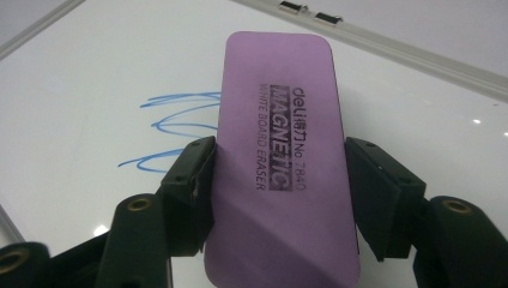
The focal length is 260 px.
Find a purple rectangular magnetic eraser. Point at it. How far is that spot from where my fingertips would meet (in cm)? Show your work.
Where the fingertips would meet: pixel (274, 159), depth ≈ 11.2 cm
Purple rectangular magnetic eraser: pixel (280, 243), depth ≈ 7.7 cm
Forward = object depth - fingertip depth = 7.7 - 11.2 = -3.5 cm
Right of the fingertips ≈ -0.1 cm
Down from the fingertips ≈ 2.3 cm
Straight-line distance = √(forward² + right² + down²) = √((-3.5)² + (-0.1)² + 2.3²) = 4.2 cm
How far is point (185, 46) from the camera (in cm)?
21.5
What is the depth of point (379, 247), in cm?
7.3
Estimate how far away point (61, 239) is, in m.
0.155
